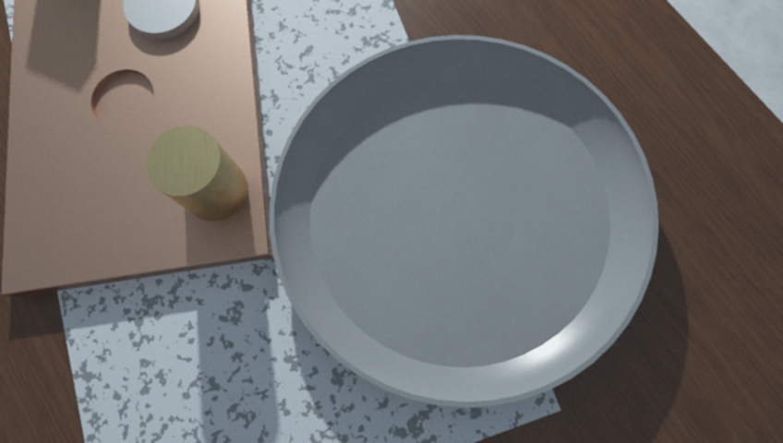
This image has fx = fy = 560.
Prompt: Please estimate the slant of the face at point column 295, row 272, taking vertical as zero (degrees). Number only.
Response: 42

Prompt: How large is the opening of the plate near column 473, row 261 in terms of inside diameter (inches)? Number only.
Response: 7.8

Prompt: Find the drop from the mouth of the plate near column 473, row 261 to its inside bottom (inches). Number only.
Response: 0.7

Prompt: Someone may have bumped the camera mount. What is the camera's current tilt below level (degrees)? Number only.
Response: 75

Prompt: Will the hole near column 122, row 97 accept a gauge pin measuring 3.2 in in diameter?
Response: no

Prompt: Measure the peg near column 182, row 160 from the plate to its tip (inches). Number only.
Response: 1.8

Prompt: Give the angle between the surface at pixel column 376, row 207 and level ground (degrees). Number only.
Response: 0

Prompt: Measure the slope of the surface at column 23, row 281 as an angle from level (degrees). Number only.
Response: 0

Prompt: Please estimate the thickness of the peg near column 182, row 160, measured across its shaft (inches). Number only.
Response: 1.4

